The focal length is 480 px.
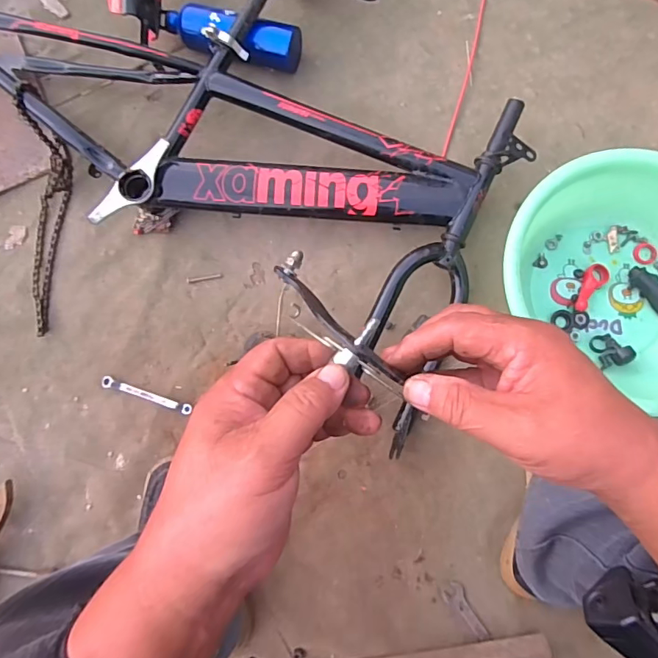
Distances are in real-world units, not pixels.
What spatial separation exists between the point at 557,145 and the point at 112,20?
0.76 m

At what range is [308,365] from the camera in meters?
0.28

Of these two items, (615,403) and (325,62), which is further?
(325,62)

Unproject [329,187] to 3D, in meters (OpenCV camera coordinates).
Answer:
(0.003, -0.210, 0.692)

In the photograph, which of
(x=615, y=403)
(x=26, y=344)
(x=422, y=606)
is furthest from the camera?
(x=26, y=344)

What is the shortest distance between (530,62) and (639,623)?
2.695 ft

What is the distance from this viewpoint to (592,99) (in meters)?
0.75

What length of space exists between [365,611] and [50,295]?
0.66 metres

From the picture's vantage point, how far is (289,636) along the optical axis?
701 mm

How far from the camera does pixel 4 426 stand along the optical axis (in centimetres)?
76.2

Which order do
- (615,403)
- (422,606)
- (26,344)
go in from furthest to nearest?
(26,344) → (422,606) → (615,403)

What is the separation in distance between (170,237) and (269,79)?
310mm

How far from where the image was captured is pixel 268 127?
2.551ft

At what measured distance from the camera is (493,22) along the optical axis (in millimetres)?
772

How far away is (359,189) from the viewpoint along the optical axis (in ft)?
2.26

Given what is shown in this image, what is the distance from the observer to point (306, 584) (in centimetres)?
70.7

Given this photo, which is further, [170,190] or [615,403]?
[170,190]

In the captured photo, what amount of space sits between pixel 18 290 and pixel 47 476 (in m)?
0.28

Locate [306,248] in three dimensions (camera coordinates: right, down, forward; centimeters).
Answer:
(-3.3, -13.1, 76.5)

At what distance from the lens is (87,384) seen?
75.3 centimetres

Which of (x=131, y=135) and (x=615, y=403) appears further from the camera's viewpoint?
(x=131, y=135)

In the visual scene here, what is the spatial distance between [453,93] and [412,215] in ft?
0.84

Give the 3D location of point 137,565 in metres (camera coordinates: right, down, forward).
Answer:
(-0.084, 0.104, 0.227)
